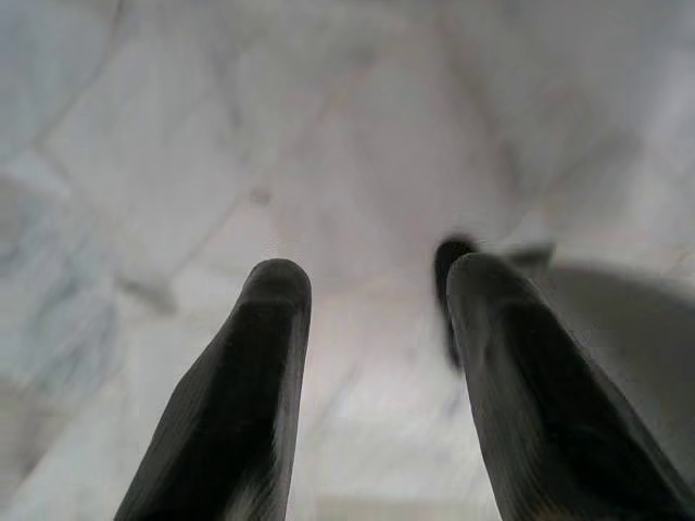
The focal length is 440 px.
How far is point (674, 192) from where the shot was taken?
0.61 metres

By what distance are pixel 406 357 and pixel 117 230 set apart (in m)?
0.49

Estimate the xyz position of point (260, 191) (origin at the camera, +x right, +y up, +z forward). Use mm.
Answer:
(-132, 101, 667)

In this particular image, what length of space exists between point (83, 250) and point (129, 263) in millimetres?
83

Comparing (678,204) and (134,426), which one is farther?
(134,426)

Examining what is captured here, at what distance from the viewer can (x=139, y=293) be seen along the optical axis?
2.301ft

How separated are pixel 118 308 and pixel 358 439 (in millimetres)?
426

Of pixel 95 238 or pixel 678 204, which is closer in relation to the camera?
pixel 678 204

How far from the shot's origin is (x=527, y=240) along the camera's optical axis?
0.62m

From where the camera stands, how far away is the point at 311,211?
65.9 cm

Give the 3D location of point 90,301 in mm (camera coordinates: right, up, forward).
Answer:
(-412, -67, 713)

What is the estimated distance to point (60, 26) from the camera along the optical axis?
771mm

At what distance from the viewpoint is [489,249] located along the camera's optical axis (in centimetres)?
63.2

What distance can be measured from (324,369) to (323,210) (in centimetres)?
23.8

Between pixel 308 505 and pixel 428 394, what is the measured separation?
258mm

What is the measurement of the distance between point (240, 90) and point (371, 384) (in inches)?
18.81

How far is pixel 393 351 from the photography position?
0.66 metres

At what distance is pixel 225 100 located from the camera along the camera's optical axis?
66.7cm

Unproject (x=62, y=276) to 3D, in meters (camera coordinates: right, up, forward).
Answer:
(-0.460, -0.027, 0.718)

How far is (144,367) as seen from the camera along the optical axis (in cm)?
70.9
